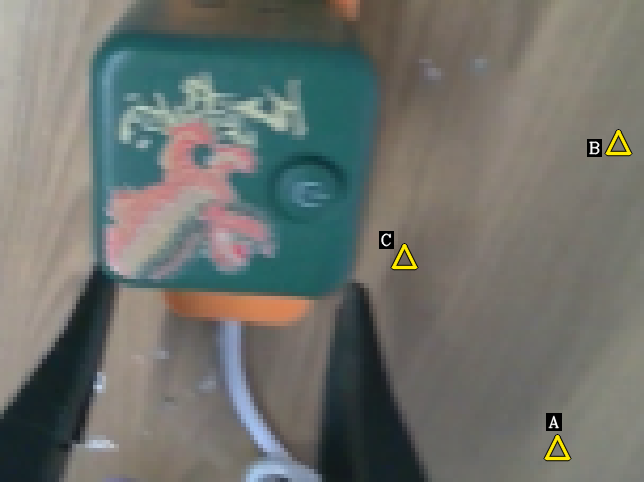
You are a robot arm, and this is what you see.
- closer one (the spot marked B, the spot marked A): The spot marked B.
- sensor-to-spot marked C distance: 10 in.
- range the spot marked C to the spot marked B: 3 in.
